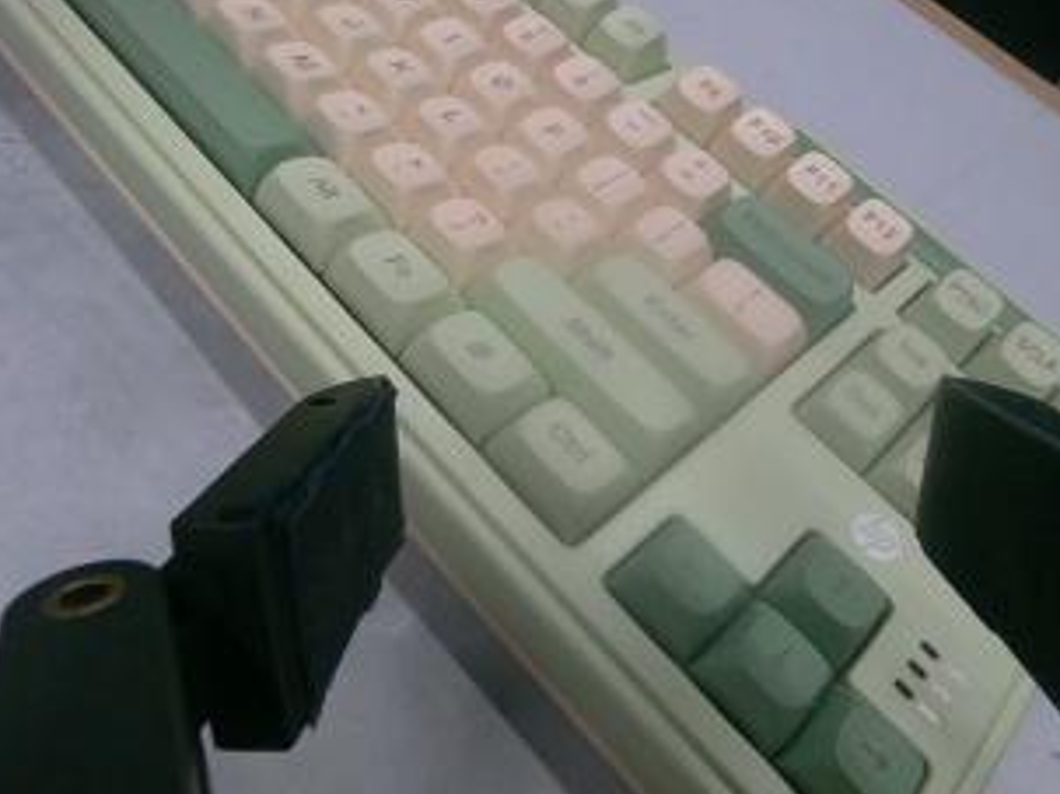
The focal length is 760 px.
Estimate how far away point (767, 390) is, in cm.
15.7
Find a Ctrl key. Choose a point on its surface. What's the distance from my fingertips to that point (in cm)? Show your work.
Where the fingertips would meet: pixel (660, 446), depth: about 11.2 cm
Ctrl key: pixel (554, 452), depth: about 12.8 cm
Forward = object depth - fingertip depth = 12.8 - 11.2 = 1.6 cm
Right of the fingertips: about -1.7 cm
Down from the fingertips: about 0.2 cm
Distance = sqrt(forward^2 + right^2 + down^2) = sqrt(1.6^2 + (-1.7)^2 + 0.2^2) = 2.3 cm
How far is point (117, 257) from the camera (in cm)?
15.7
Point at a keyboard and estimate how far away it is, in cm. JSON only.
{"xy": [491, 208], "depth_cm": 16.1}
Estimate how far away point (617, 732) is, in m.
0.119
